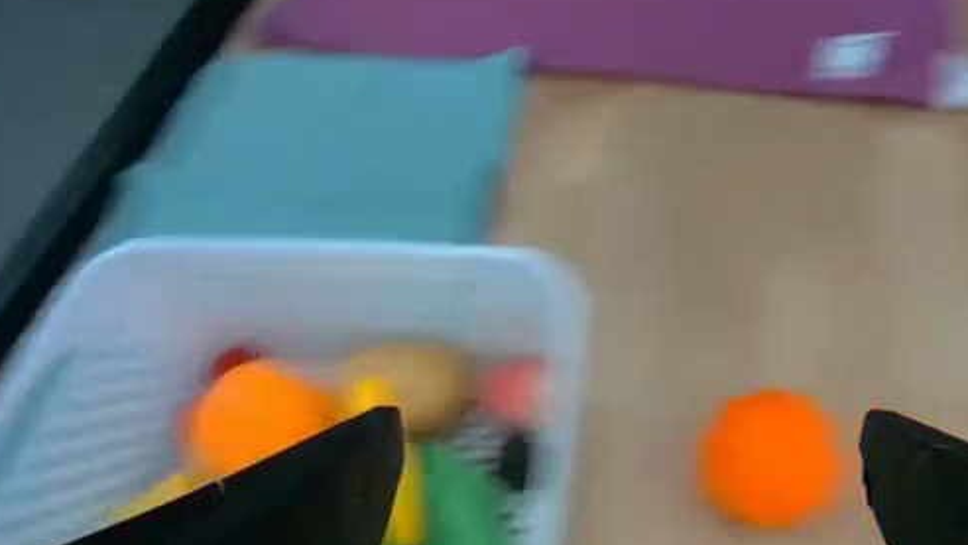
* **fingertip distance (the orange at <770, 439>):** 5.4 inches
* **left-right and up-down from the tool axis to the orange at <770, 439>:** 2.3 inches right, then 2.4 inches down
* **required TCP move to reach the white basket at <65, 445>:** 7.8 inches left, then 2.5 inches down, then 4.1 inches forward
